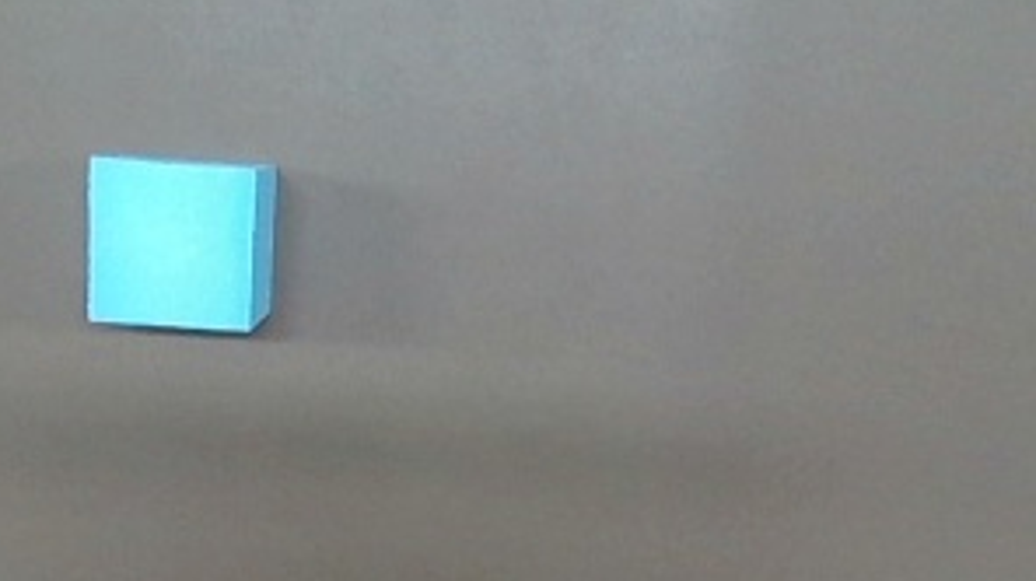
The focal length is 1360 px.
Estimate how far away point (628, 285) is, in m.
0.562
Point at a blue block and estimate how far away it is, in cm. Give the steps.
Location: (173, 229)
Opposite edges: (89, 240), (271, 247)
Apparent size = sqrt((271 - 89)^2 + (247 - 240)^2) = 182 px
True size ≈ 6.6 cm
Depth = focal length * true size / apparent size = 1360 * 6.6 / 182 = 49.3 cm
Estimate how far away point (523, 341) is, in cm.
56.9
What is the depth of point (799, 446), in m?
0.579
